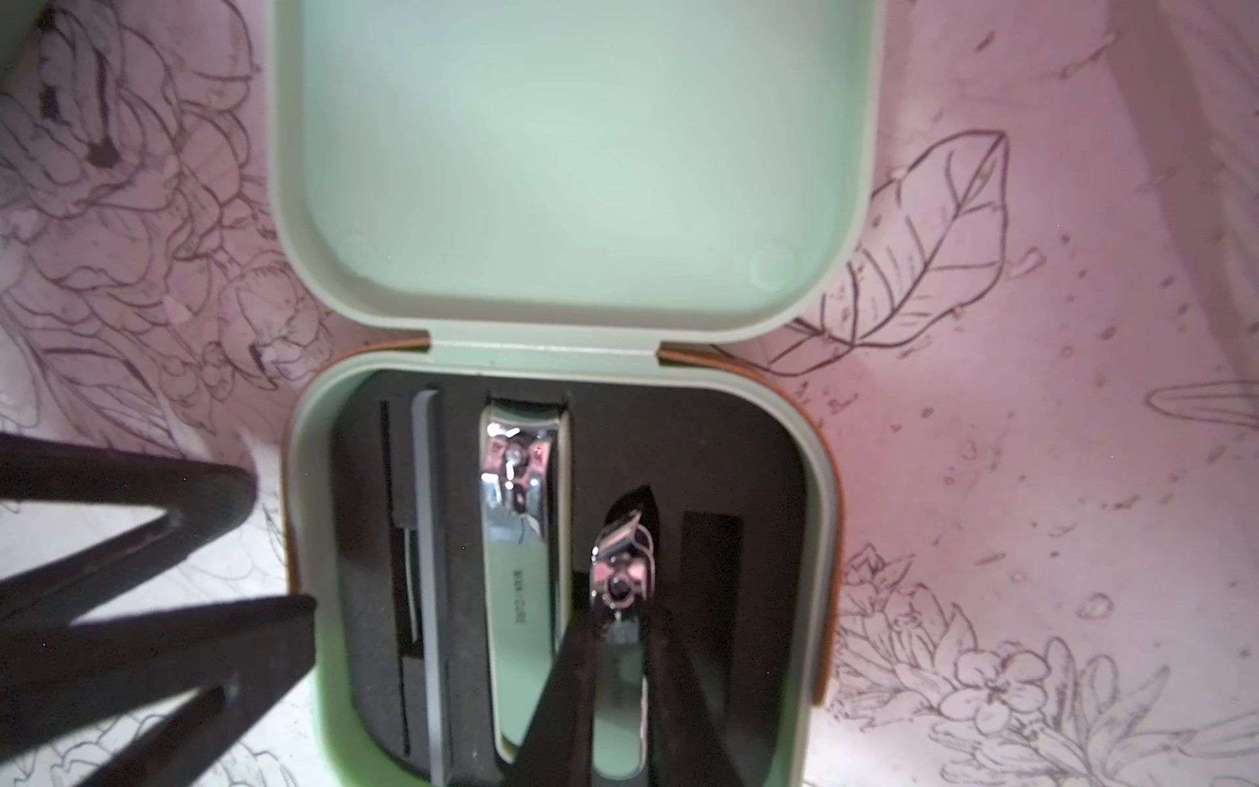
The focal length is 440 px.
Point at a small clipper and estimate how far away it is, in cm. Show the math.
Position in the image: (522, 433)
Edge pixels: (486, 582), (570, 580)
Size in pixels = √((570 - 486)² + (582 - 580)²) = 84 px
Physical size ≈ 1.8 cm
Depth = focal length · physical size / size in pixels = 440 · 1.8 / 84 = 9.4 cm
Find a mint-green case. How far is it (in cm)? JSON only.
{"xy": [566, 184], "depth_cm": 8.4}
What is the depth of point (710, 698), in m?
0.10
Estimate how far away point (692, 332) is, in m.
0.08
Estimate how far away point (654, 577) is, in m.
0.09
